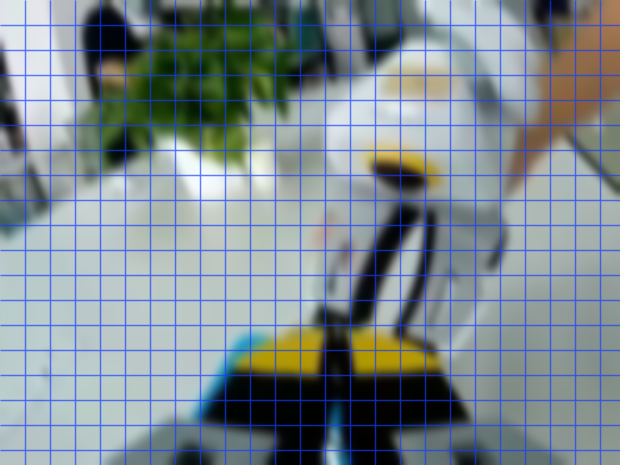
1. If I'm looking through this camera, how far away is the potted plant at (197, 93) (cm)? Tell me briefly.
54.6 cm or so.
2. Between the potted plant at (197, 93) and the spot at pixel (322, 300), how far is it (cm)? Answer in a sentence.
I get 47.0 cm.
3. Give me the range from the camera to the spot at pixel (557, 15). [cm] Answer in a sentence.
I'd estimate 400.4 cm.
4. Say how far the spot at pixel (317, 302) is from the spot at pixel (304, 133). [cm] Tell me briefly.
Approximately 81.4 cm.
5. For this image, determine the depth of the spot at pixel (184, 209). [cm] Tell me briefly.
Depth: 65.6 cm.
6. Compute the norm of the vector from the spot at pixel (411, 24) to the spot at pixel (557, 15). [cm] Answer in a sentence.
My estimate is 227.0 cm.
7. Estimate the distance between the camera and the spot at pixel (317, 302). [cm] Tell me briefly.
About 18.8 cm.
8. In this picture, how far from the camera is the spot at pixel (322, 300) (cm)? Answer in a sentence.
It's about 18.7 cm away.
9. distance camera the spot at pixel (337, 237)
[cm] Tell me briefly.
Estimated at 19.0 cm.
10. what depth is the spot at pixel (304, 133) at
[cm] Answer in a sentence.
It's about 95.1 cm away.
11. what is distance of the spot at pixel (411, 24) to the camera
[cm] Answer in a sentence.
It's 452.9 cm away.
